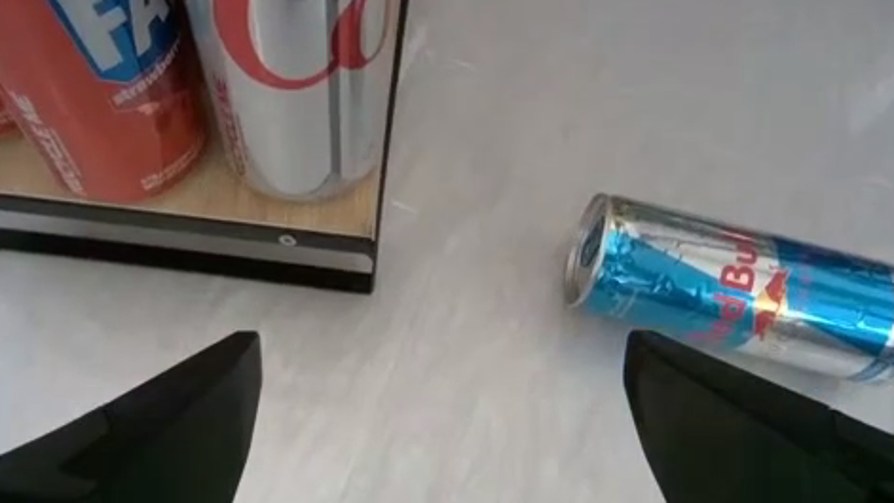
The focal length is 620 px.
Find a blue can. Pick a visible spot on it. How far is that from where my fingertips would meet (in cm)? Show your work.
Where the fingertips would meet: at (438, 357), depth ≈ 11.0 cm
Blue can: at (758, 293), depth ≈ 23.9 cm
Ahead = object depth − fingertip depth = 23.9 − 11.0 = 12.9 cm
Right of the fingertips ≈ 13.7 cm
Down from the fingertips ≈ -0.2 cm
Total distance = √(ahead² + right² + down²) = √(12.9² + 13.7² + (-0.2)²) = 18.8 cm
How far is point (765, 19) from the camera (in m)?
0.397
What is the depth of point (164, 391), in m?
0.080
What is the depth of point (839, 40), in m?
0.391
